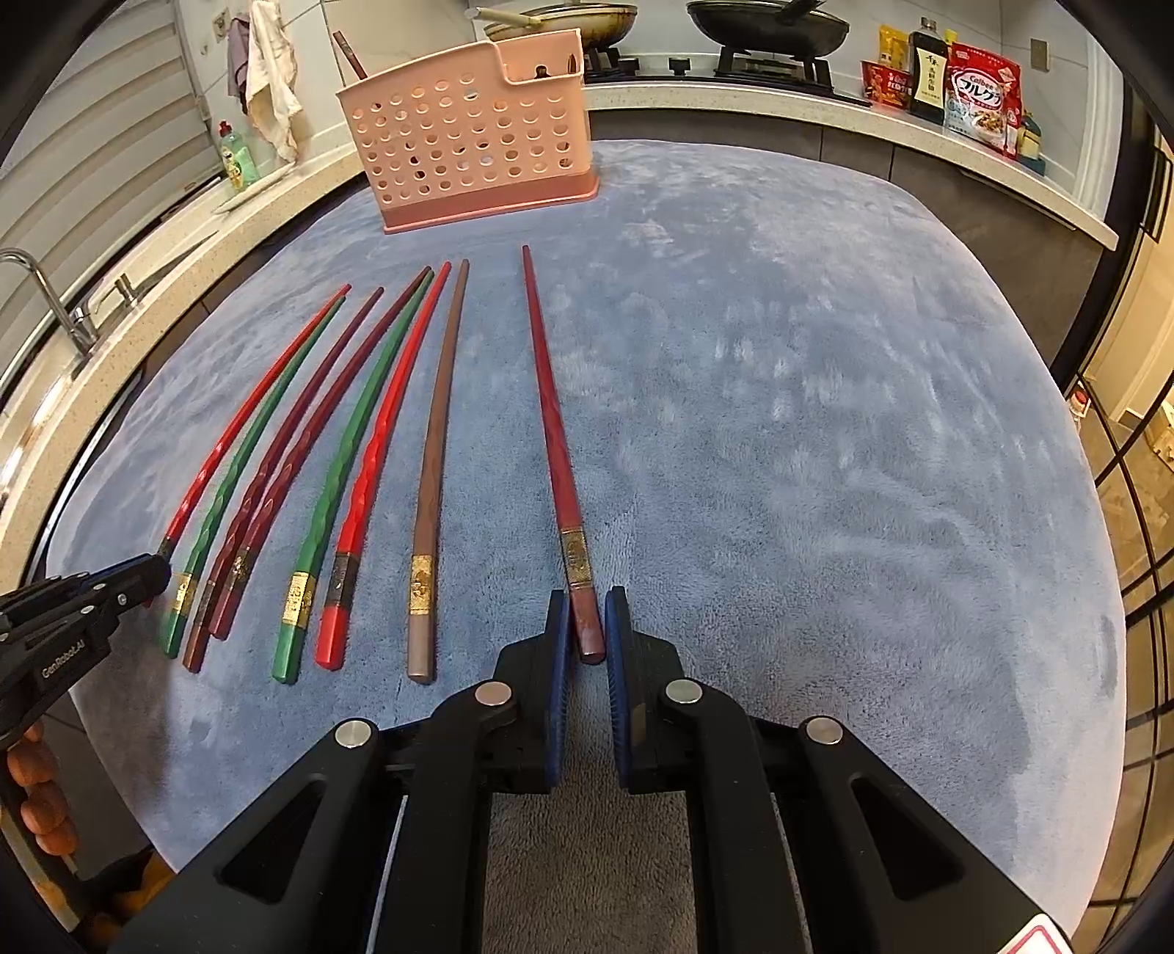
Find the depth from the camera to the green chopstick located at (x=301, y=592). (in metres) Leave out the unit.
0.131
